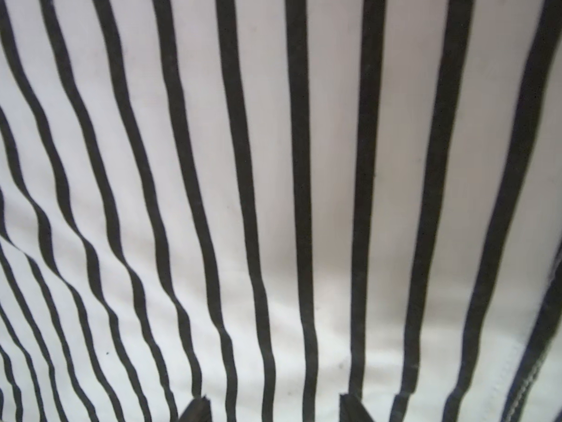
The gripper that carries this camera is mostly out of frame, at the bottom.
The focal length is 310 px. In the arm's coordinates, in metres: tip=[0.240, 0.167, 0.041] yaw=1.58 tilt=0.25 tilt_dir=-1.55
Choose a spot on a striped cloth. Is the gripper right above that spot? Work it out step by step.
Striped cloth: pixel (264, 185)
Spot straight below the gripper: (296, 333)
Gap right in the image ≈ -0.012 m
Gap up in the image ≈ 0.056 m
Image right, in the arm's axes = (cos(yaw), sin(yaw)) = (cos(1.58), sin(1.58)) = (-0.009, 1.000)
Image up, in the arm's axes = (-sin(yaw), cos(yaw)) = (-1.000, -0.009)
Move = gap right × image right + gap up × image up = -0.012 × (-0.009, 1.000) + 0.056 × (-1.000, -0.009) = (-0.056, -0.013) m
Target = tip + move = (0.240, 0.167) + (-0.056, -0.013) = (0.184, 0.154) m
Distance to move = √((-0.056)² + (-0.013)²) = 0.057 m
Lined up (within 0.02 m)? 0.057 ≥ 0.02, so no
